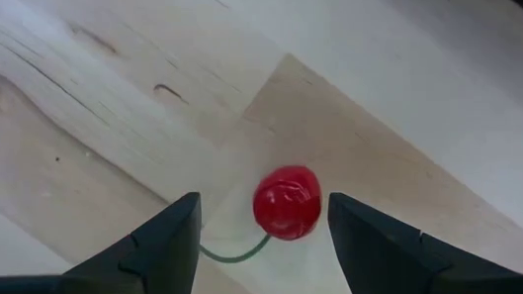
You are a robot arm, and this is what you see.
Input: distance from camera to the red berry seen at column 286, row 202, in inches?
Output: Approximately 4.2 in
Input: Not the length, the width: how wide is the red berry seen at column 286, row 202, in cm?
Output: Approximately 2.3 cm
